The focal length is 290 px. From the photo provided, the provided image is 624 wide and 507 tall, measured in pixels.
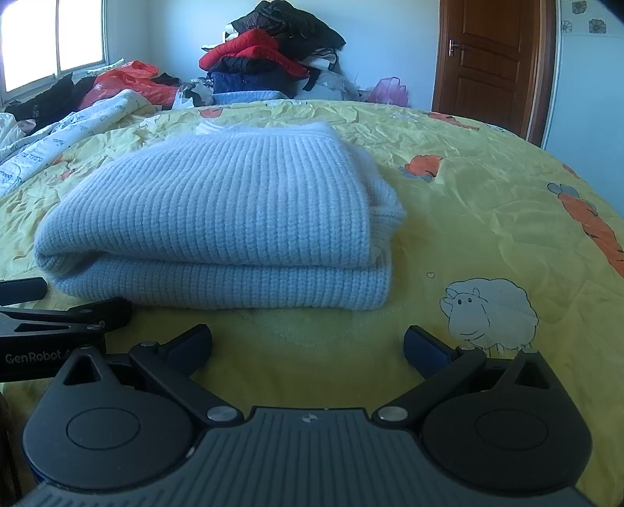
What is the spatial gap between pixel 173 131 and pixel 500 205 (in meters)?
0.55

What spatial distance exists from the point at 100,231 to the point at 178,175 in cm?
5.4

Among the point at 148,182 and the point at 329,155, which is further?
the point at 329,155

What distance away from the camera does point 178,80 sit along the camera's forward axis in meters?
2.15

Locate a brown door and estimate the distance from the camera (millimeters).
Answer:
(491, 58), 1544 millimeters

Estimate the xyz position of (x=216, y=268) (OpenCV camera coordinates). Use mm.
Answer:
(-48, 3, 147)

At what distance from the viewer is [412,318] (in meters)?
0.15

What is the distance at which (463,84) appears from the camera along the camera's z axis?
1.76 metres

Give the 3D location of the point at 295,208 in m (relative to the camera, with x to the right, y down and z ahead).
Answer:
(-0.006, -0.025, 0.131)

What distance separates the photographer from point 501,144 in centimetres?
47.6

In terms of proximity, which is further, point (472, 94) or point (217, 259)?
point (472, 94)

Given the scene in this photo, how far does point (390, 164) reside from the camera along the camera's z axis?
1.095ft

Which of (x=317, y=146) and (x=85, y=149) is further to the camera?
(x=85, y=149)

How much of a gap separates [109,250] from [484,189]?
13.88 inches

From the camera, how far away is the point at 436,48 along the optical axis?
1662mm

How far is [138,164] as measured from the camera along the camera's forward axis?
0.16 m

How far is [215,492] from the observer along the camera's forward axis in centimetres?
3.5

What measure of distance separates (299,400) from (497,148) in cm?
57.1
